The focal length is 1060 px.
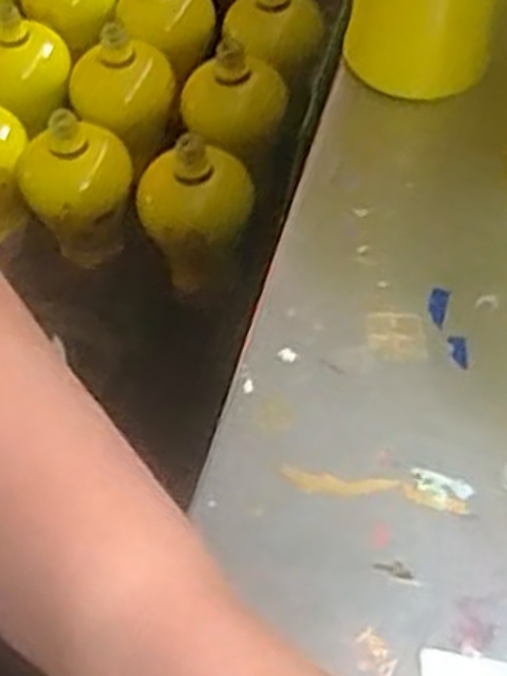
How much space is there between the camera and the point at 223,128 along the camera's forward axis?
1.070 m

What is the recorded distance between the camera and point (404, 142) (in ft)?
1.671

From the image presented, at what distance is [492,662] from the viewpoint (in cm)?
36.8

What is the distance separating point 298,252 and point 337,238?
0.063 feet

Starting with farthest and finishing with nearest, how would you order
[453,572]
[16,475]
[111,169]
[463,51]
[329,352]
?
[111,169] → [463,51] → [329,352] → [453,572] → [16,475]

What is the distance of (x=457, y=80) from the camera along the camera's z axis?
50.5 cm

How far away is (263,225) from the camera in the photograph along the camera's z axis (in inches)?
42.27

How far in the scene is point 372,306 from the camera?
448 millimetres

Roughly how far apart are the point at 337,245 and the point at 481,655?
7.01 inches

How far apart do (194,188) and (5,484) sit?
701 millimetres

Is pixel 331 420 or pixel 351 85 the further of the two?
pixel 351 85

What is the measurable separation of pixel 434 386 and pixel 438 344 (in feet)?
0.063

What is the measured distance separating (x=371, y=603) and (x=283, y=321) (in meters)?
0.118

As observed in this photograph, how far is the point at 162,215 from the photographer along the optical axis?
987 mm

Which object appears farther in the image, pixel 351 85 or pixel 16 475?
pixel 351 85

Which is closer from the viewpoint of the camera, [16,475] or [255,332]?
[16,475]

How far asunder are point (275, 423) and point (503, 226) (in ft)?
0.475

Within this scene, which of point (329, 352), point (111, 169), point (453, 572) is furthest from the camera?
point (111, 169)

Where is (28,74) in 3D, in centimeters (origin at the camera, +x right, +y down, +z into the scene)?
(-24.4, -28.5, 111.3)

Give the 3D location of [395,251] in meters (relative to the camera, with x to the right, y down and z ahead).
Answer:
(0.062, -0.038, 0.466)

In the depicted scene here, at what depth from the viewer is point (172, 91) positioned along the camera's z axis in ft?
3.670

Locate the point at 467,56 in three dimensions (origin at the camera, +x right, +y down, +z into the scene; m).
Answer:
(0.101, -0.132, 0.491)

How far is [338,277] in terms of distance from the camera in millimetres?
457
